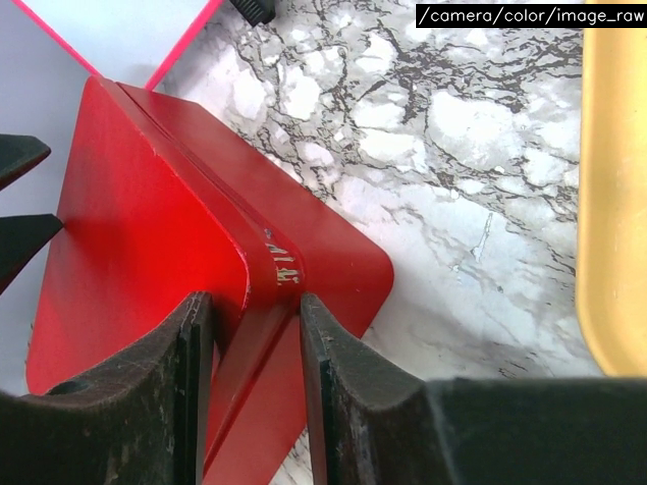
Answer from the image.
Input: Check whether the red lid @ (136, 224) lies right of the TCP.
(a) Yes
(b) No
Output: b
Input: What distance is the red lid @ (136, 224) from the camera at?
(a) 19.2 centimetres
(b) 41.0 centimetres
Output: a
